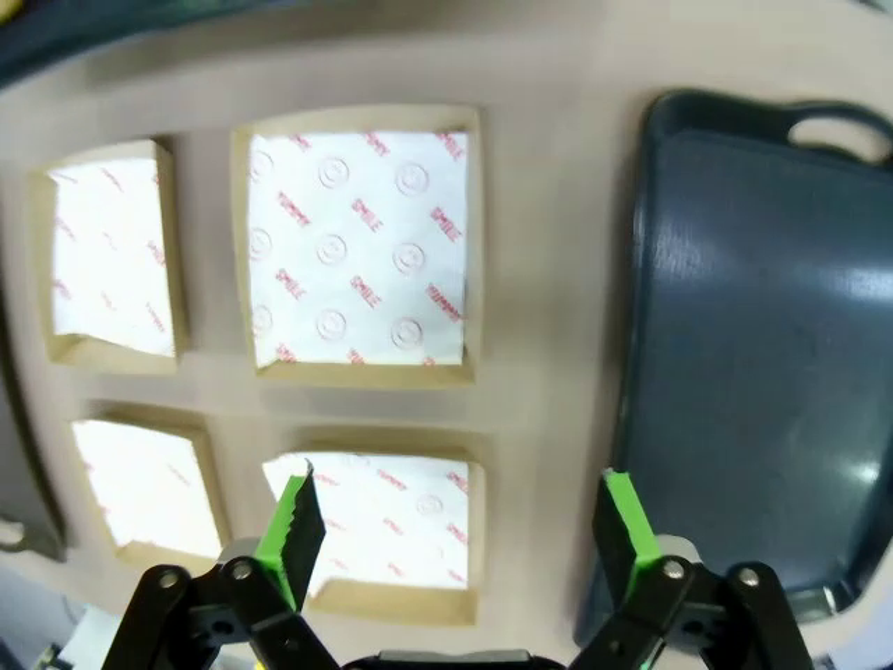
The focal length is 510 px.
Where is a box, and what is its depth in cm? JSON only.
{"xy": [444, 124], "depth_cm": 25.1}
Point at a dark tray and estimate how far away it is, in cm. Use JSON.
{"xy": [755, 425], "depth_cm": 28.9}
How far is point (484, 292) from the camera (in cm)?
27.8
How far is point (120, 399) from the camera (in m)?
0.327
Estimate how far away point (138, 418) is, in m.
0.331
